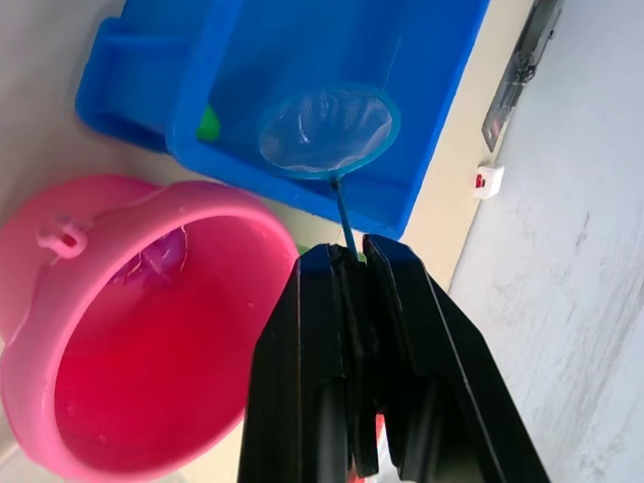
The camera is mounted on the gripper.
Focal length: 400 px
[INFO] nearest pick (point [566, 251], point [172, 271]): point [172, 271]
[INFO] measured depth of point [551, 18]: 0.56 m
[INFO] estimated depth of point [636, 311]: 0.55 m
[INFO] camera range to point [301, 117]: 0.19 m
